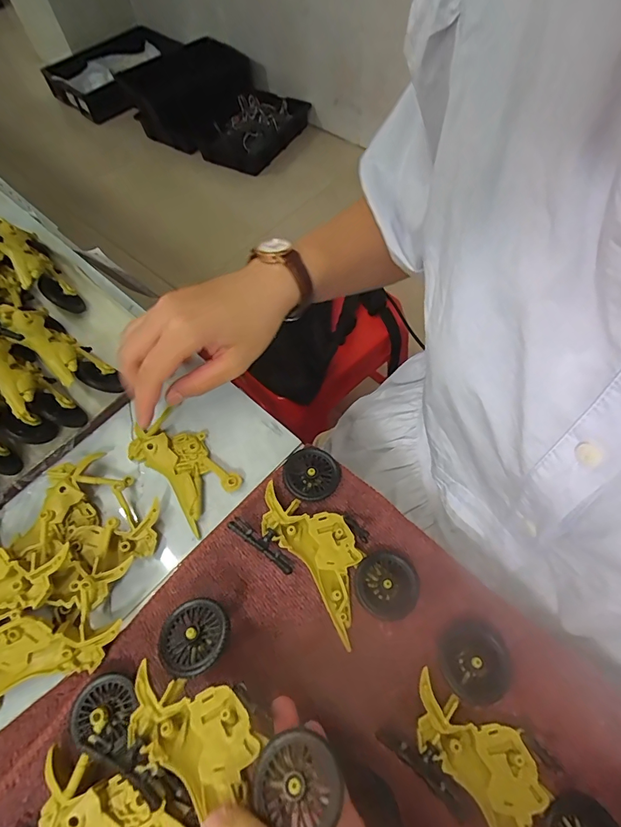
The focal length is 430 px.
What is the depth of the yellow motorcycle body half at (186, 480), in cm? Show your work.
Opposite edges: (168, 407), (200, 539)
Real size ≈ 9.8 cm
Size in pixels = √((200 - 168)² + (539 - 407)²) = 136 px
Distance from the camera = focal length × real size / size in pixels = 430 × 9.8 / 136 = 31.0 cm
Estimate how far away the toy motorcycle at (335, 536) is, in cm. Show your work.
Opposite edges: (270, 480), (402, 619)
Real size ≈ 12.2 cm
Size in pixels = √((402 - 270)² + (619 - 480)²) = 192 px
Distance from the camera = focal length × real size / size in pixels = 430 × 12.2 / 192 = 27.3 cm
